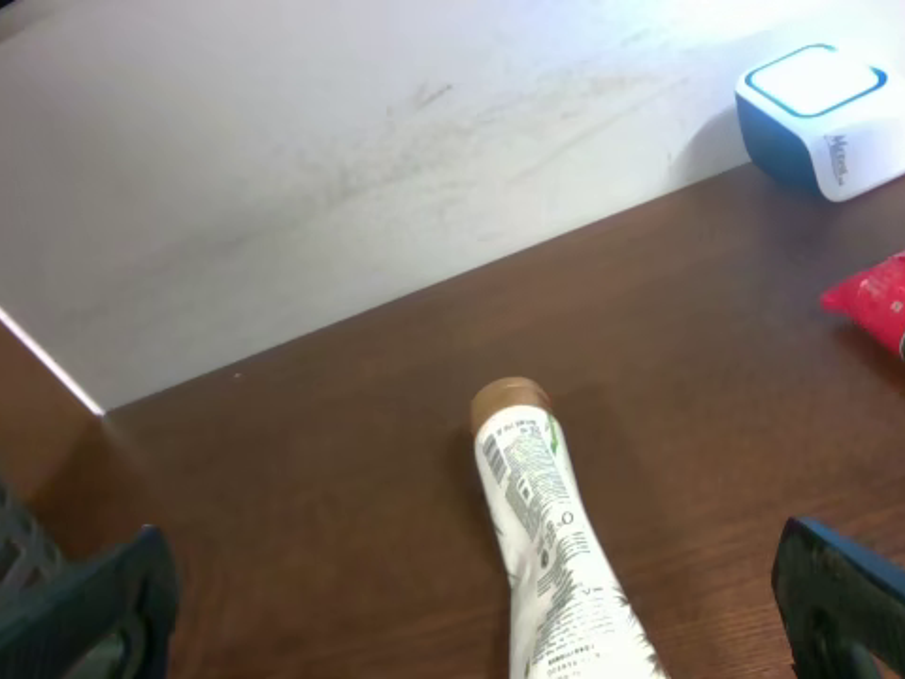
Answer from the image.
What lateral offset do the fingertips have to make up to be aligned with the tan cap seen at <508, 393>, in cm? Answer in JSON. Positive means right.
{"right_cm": 1.5}
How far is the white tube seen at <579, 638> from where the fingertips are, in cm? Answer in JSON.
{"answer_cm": 14.3}
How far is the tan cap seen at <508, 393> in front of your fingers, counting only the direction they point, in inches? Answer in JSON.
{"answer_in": 8.5}
